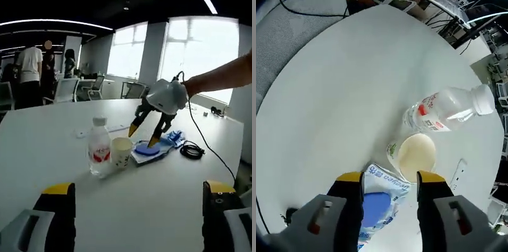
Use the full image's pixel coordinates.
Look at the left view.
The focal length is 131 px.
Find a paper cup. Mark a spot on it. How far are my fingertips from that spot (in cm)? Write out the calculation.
Where the fingertips would meet: at (136, 176), depth ≈ 12.4 cm
Paper cup: at (122, 152), depth ≈ 37.0 cm
Ahead = object depth - fingertip depth = 37.0 - 12.4 = 24.6 cm
Right of the fingertips ≈ -4.6 cm
Down from the fingertips ≈ 2.4 cm
Total distance = sqrt(ahead^2 + right^2 + down^2) = sqrt(24.6^2 + (-4.6)^2 + 2.4^2) = 25.1 cm
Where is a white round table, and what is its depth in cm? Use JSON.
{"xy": [30, 146], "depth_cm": 37.6}
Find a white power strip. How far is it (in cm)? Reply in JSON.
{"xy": [117, 128], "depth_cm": 68.0}
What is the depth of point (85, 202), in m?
0.255
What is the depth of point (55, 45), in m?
4.261
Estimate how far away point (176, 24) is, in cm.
233.4
